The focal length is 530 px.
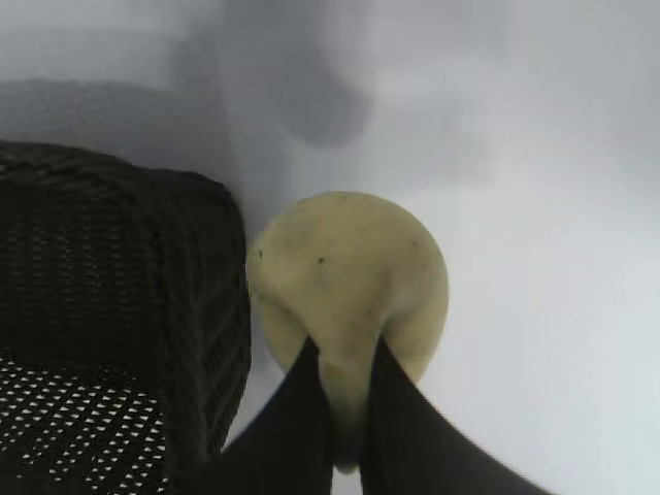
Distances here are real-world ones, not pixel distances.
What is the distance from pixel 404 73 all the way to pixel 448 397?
152mm

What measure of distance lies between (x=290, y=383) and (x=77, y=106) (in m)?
0.221

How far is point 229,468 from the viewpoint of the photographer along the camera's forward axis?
0.227 feet

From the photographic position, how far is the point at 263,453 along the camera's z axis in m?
0.073

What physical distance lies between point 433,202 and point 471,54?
63mm

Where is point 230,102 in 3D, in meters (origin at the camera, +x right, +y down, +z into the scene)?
(-0.047, -0.061, 0.241)

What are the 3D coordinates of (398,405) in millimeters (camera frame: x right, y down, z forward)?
(10, 27, 86)

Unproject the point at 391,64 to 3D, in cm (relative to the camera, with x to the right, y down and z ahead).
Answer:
(2.5, -7.3, 22.6)

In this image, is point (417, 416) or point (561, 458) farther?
point (561, 458)

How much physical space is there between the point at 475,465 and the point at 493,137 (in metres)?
0.176

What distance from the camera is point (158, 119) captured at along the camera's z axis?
0.251 meters

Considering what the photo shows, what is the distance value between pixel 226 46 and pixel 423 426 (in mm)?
199

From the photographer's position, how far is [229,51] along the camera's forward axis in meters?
0.233

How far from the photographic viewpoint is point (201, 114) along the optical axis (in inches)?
9.66

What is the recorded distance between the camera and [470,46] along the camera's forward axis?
21.7 cm

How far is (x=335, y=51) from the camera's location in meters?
0.228

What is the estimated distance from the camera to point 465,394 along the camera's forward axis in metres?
0.252

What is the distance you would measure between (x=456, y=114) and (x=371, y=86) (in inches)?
1.51

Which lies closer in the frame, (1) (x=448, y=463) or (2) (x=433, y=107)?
(1) (x=448, y=463)

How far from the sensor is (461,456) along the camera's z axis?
0.235ft

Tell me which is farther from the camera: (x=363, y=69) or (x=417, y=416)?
(x=363, y=69)
